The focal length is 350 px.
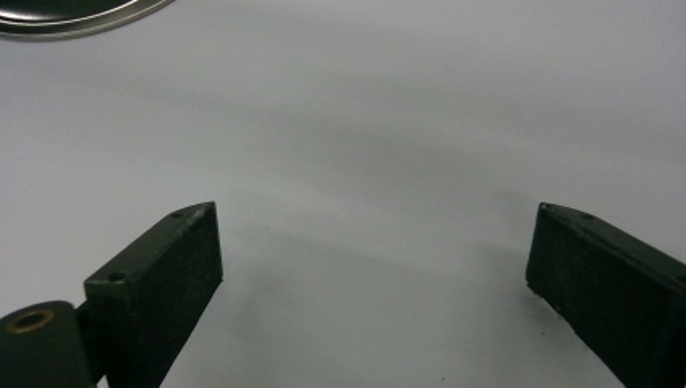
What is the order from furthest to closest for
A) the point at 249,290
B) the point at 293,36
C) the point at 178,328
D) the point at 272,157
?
the point at 293,36 > the point at 272,157 > the point at 249,290 > the point at 178,328

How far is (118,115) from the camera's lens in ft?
0.456

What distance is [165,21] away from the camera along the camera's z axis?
163 millimetres

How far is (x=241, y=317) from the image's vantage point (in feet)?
0.338

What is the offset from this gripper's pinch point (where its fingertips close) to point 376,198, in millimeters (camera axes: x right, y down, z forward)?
(3, -5, 6)

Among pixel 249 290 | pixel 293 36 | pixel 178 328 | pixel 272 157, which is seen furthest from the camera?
pixel 293 36

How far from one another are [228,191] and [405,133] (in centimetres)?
6.6

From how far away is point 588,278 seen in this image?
6.5cm

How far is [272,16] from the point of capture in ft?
0.529

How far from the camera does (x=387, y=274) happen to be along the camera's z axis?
107 mm

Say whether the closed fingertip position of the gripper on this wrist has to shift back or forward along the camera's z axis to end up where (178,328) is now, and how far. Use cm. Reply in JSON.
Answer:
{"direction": "back", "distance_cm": 4.3}

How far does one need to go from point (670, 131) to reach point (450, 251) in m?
0.094

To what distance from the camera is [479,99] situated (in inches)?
5.32

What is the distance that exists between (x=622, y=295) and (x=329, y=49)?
132 millimetres

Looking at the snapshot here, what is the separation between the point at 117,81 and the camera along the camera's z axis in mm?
147

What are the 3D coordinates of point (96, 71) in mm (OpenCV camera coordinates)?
(-106, -52, 150)

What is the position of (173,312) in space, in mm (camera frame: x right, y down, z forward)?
(-33, 23, 68)

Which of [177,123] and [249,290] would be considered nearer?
[249,290]

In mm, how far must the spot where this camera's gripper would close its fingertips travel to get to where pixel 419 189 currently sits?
20

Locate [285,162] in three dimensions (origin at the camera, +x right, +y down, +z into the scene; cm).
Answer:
(-2.0, -1.1, 12.6)

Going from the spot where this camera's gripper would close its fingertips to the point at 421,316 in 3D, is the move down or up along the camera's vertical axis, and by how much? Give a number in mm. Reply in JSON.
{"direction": "down", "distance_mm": 29}

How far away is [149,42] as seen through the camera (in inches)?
6.18

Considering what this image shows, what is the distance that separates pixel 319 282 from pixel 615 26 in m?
0.164

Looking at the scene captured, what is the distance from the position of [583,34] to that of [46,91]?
0.228m

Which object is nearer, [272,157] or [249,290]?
[249,290]

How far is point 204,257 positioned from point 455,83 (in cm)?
11.3

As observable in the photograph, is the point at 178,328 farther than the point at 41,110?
No
